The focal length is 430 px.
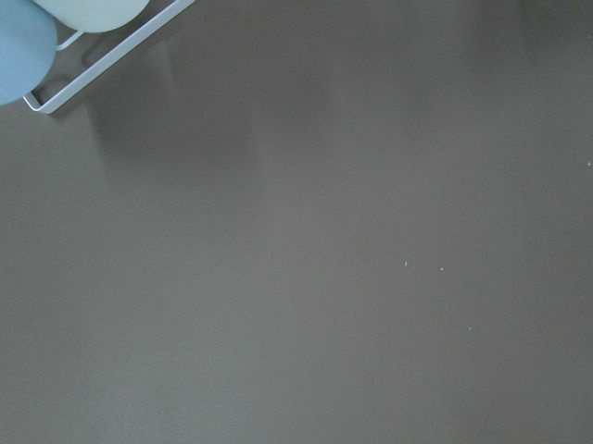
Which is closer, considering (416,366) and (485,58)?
(485,58)

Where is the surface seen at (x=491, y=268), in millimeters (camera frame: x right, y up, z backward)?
(144, -33, -319)

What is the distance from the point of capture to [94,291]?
33.5 centimetres

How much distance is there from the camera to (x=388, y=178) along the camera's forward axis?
316 mm

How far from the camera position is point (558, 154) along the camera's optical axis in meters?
0.308

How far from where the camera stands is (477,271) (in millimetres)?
319

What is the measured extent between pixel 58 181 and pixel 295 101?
0.620 ft

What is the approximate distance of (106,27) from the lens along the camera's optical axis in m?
0.230

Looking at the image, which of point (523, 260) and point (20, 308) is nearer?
point (523, 260)

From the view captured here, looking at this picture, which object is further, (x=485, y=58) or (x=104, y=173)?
(x=104, y=173)

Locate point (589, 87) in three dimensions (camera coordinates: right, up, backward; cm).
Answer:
(20.7, 9.7, -30.3)

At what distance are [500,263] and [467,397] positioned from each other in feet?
0.349

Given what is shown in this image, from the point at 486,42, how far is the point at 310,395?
0.955 feet

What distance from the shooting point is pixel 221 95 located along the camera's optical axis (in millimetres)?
315

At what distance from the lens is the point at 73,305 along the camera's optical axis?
337 millimetres

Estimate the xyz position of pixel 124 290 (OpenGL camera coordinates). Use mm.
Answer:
(-133, -51, -334)

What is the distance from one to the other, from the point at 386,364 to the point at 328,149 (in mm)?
170

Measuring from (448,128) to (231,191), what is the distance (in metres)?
0.165

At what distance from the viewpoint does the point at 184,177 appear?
32.3cm

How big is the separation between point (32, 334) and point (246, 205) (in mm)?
200

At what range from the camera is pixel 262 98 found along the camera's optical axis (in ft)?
1.031
